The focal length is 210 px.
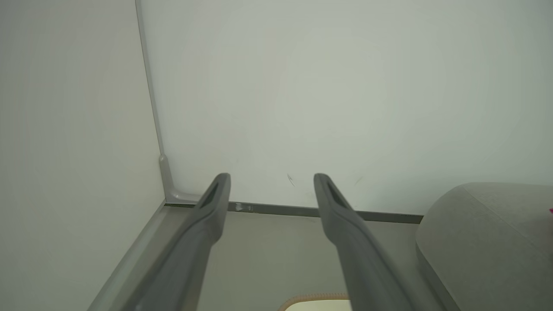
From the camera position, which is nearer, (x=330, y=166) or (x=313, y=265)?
(x=313, y=265)

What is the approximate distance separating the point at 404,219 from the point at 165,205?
101.7cm

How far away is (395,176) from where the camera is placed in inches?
31.76

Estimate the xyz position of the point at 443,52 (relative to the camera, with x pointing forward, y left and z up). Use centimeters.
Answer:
(60.0, -50.3, 34.3)

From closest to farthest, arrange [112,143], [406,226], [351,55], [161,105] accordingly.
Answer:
[112,143] → [351,55] → [161,105] → [406,226]

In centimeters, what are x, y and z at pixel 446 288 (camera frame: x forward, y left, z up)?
(51.5, -44.1, -31.9)

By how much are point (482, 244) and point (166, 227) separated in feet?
3.099

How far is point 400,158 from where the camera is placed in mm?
770

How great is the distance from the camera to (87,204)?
17.74 inches

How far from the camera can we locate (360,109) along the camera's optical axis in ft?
2.294

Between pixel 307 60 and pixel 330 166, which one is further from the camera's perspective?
pixel 330 166

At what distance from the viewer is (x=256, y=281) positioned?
2.059 feet

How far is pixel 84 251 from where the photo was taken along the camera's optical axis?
44.7 cm

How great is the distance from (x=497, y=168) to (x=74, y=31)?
4.419ft

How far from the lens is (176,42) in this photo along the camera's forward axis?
2.091ft

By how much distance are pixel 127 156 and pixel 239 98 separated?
1.243 feet

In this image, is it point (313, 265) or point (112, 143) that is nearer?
point (112, 143)

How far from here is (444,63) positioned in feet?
2.015

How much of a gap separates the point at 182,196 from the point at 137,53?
1.687 feet

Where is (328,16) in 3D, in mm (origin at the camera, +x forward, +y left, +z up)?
(582, -147, 427)

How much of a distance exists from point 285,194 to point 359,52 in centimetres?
56.2

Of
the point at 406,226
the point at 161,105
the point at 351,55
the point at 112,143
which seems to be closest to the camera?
the point at 112,143

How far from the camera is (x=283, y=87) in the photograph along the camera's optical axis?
0.681 meters
